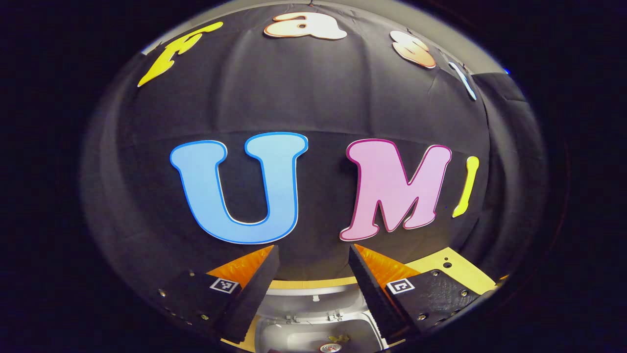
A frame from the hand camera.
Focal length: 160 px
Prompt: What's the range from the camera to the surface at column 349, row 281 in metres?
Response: 0.506 m.

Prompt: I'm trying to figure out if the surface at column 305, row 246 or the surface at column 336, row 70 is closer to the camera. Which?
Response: The surface at column 336, row 70 is closer to the camera.

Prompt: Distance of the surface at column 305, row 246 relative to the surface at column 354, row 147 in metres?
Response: Best guess: 0.321 m.

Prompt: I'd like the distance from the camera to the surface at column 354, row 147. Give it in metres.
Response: Around 0.329 m.

